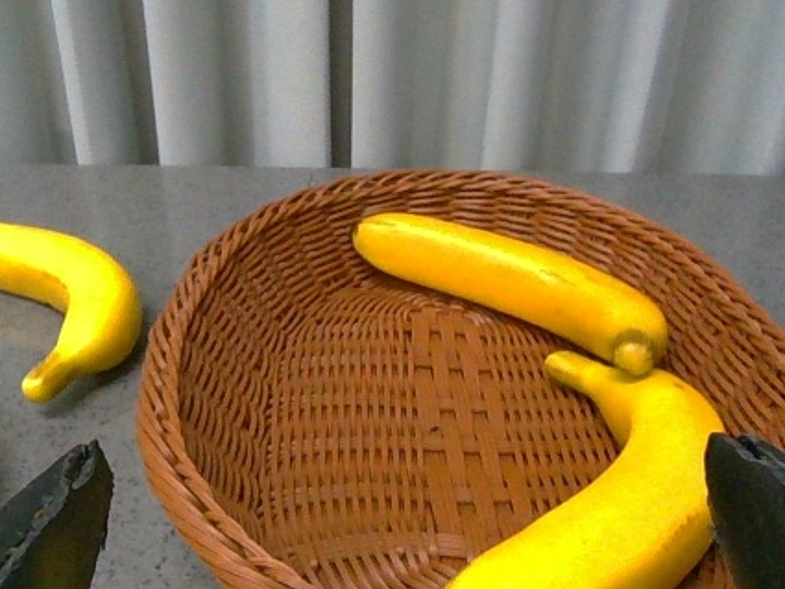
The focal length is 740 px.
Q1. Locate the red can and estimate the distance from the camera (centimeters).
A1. This photo doesn't show any red can.

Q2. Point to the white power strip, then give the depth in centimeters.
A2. This image doesn't seem to have a white power strip in it.

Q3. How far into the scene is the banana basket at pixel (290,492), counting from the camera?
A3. Estimated at 29.4 cm.

